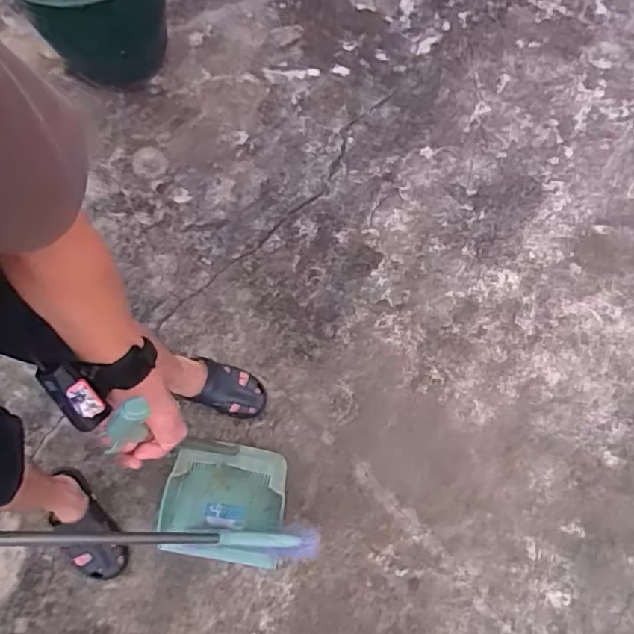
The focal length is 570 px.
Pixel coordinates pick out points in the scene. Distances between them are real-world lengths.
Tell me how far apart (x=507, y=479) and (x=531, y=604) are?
10.19 inches

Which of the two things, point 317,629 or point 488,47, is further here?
point 488,47

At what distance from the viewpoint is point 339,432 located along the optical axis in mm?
1255

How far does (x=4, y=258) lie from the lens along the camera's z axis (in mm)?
453

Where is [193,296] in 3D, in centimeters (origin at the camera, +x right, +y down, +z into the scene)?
(-28.7, -4.4, 137.3)

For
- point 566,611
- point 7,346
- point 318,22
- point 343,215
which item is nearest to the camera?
point 7,346

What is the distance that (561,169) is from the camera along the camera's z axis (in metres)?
1.447

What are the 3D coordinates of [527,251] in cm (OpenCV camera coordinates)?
(52.8, -16.0, 138.4)

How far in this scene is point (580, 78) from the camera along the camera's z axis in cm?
152.1

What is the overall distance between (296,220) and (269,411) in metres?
0.480

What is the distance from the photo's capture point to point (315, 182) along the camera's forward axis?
4.805 ft

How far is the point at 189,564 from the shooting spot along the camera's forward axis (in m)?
1.175

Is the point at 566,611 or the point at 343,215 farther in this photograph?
the point at 343,215

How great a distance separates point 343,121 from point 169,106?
0.449 meters

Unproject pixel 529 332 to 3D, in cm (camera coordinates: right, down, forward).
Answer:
(51.4, 4.1, 132.7)

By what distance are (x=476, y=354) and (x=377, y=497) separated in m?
0.405

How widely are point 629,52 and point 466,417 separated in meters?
1.125

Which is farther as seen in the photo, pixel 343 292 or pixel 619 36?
pixel 619 36

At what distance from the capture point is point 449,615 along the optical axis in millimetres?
1132

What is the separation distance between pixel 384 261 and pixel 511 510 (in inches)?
25.51

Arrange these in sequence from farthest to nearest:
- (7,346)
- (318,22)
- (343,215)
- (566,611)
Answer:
(318,22), (343,215), (566,611), (7,346)

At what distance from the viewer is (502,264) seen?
137.6cm

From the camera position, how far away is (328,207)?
4.723ft
